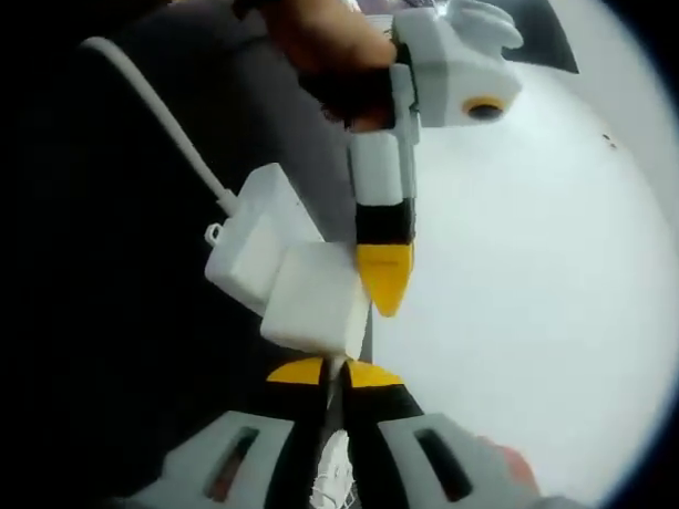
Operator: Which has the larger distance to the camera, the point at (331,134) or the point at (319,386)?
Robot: point at (331,134)
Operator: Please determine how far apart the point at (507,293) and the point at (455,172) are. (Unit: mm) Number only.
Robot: 474
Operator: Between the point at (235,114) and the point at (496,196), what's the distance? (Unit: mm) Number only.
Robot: 814
